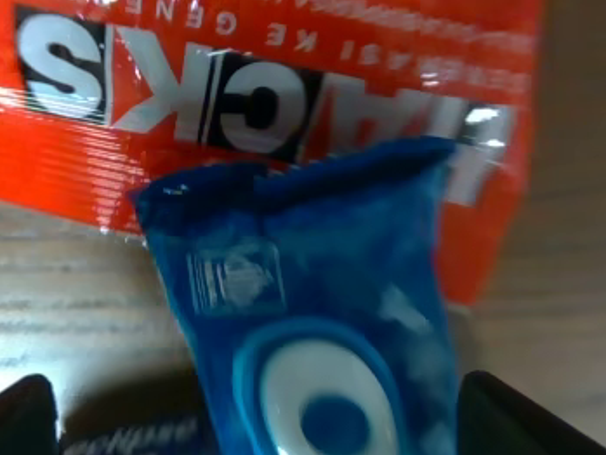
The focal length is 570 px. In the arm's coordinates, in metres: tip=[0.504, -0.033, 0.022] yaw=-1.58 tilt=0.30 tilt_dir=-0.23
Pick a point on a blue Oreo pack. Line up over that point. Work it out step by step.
Blue Oreo pack: at (294, 252)
Spot straight below the gripper: (247, 419)
Offset right in the picture ~ 0.008 m
Offset up in the picture ~ 0.028 m
Picture right, in the arm's axes = (cos(yaw), sin(yaw)) = (cos(-1.58), sin(-1.58)) = (-0.009, -1.000)
Picture up, in the arm's axes = (-sin(yaw), cos(yaw)) = (1.000, -0.009)
Move = offset right * picture right + offset up * picture up = 0.008 * (-0.009, -1.000) + 0.028 * (1.000, -0.009) = (0.028, -0.008) m
Target = tip + move = (0.504, -0.033) + (0.028, -0.008) = (0.532, -0.041) m
Length of the move = sqrt(0.028**2 + (-0.008)**2) = 0.029 m
Lined up to begin with (within 0.02 m)? 0.029 >= 0.02, so no
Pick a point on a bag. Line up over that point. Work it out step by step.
Bag: at (171, 35)
Spot straight below the gripper: (247, 419)
Offset right in the picture ~ -0.012 m
Offset up in the picture ~ 0.064 m
Picture right, in the arm's axes = (cos(yaw), sin(yaw)) = (cos(-1.58), sin(-1.58)) = (-0.009, -1.000)
Picture up, in the arm's axes = (-sin(yaw), cos(yaw)) = (1.000, -0.009)
Move = offset right * picture right + offset up * picture up = -0.012 * (-0.009, -1.000) + 0.064 * (1.000, -0.009) = (0.064, 0.011) m
Target = tip + move = (0.504, -0.033) + (0.064, 0.011) = (0.568, -0.022) m
Length of the move = sqrt(0.064**2 + 0.011**2) = 0.065 m
Lined up to begin with (within 0.02 m)? 0.065 >= 0.02, so no
